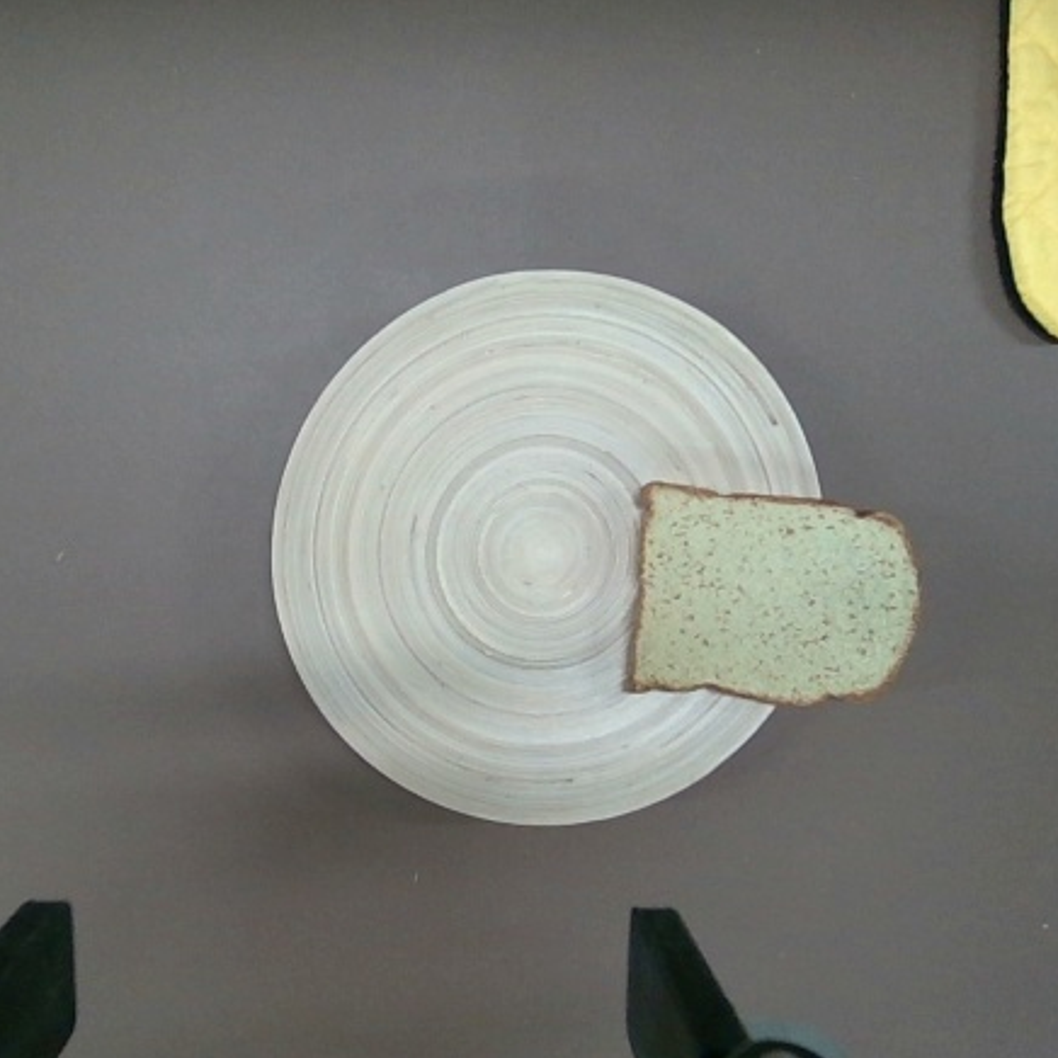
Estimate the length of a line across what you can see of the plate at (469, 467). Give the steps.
True size ≈ 30.0 cm
Endpoints: (476, 816), (596, 276)
Size in pixels = √((596 - 476)² + (816 - 276)²) = 553 px
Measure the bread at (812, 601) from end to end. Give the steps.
True size ≈ 13.9 cm
Endpoints: (640, 586), (918, 611)
Size in pixels = √((918 - 640)² + (611 - 586)²) = 279 px
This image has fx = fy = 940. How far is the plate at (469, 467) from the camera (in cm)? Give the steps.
Distance = focal length × true size / size in pixels = 940 × 30.0 / 553 = 51.0 cm
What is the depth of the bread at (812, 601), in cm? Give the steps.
Distance = focal length × true size / size in pixels = 940 × 13.9 / 279 = 46.8 cm
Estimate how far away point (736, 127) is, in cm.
52.2
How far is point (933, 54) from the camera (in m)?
0.519
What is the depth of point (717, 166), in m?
0.524
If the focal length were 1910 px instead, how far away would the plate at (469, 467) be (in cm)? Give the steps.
Distance = focal length × true size / size in pixels = 1910 × 30.0 / 553 = 103.6 cm
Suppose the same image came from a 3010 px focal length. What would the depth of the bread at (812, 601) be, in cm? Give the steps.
Distance = focal length × true size / size in pixels = 3010 × 13.9 / 279 = 150.0 cm
